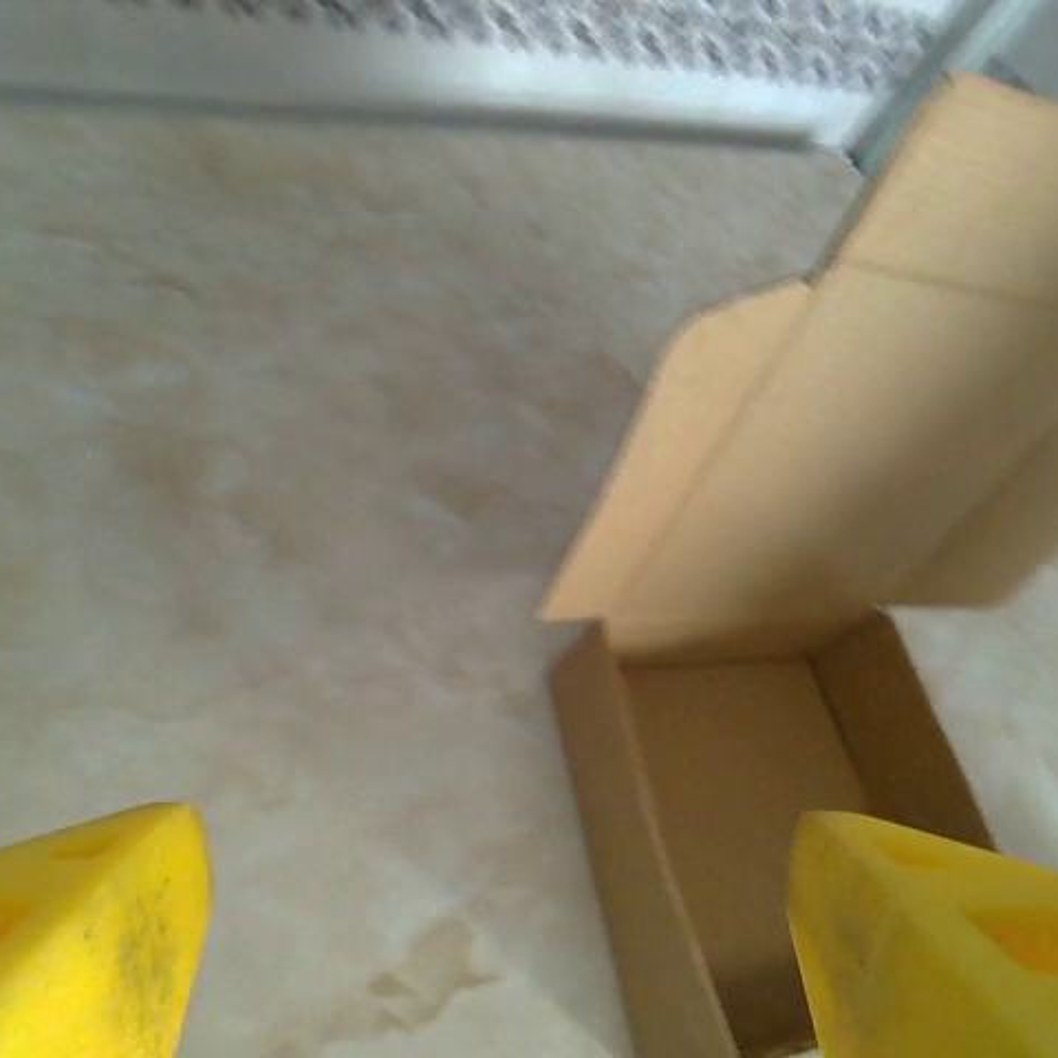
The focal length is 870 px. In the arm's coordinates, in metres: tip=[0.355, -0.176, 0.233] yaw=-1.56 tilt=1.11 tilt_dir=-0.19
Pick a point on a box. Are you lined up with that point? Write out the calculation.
Box: pixel (895, 428)
Where the gripper would land if lowered straight down: (220, 1036)
Gap right in the image ≈ 0.164 m
Gap up in the image ≈ 0.169 m
Image right, in the arm's axes = (cos(yaw), sin(yaw)) = (cos(-1.56), sin(-1.56)) = (0.011, -1.000)
Image up, in the arm's axes = (-sin(yaw), cos(yaw)) = (1.000, 0.011)
Move = gap right × image right + gap up × image up = 0.164 × (0.011, -1.000) + 0.169 × (1.000, 0.011) = (0.171, -0.162) m
Goal = tip + move = (0.355, -0.176) + (0.171, -0.162) = (0.526, -0.338) m
Length of the move = √(0.171² + (-0.162)²) = 0.236 m
Lined up (within 0.02 m)? 0.236 ≥ 0.02, so no
